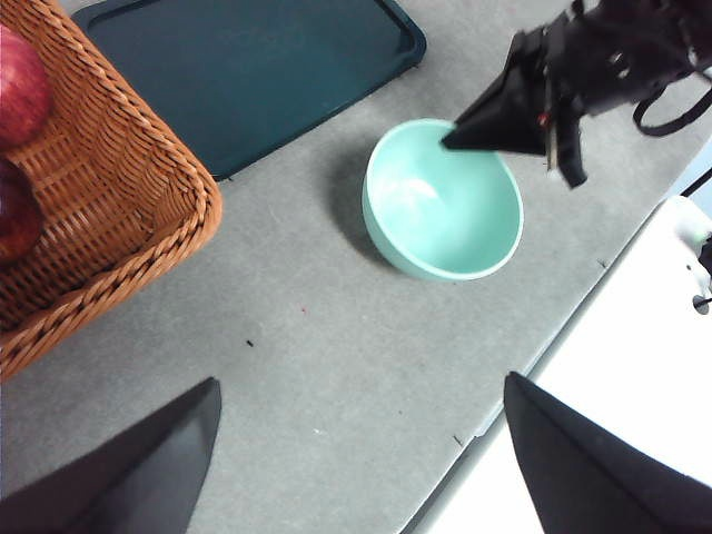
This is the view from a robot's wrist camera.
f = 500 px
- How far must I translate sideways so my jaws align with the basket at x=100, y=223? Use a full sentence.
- The lateral offset of the basket at x=100, y=223 from the gripper fingertips is 16.7 centimeters to the left.
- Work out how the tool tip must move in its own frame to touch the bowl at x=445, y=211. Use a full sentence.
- In the end effector's own frame, reaching the bowl at x=445, y=211 takes a move of 6.6 centimeters to the right, 3.2 centimeters down and 30.2 centimeters forward.
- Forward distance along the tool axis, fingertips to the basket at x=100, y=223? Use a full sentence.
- The along-axis distance from the fingertips to the basket at x=100, y=223 works out to 20.5 centimeters.
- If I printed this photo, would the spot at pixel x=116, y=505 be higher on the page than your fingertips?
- No.
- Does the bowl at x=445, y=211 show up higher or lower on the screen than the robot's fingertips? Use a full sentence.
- In the photo, the bowl at x=445, y=211 appears higher than the robot's fingertips.
